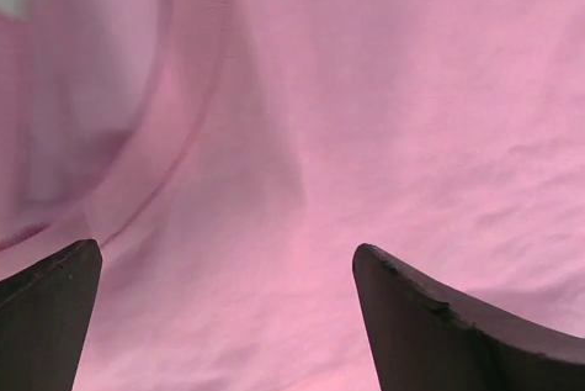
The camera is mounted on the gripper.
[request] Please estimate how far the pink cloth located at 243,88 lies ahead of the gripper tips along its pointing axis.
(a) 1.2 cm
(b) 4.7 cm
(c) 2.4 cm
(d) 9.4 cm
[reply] (b) 4.7 cm
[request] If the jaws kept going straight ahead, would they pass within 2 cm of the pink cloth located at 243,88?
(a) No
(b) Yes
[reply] (a) No
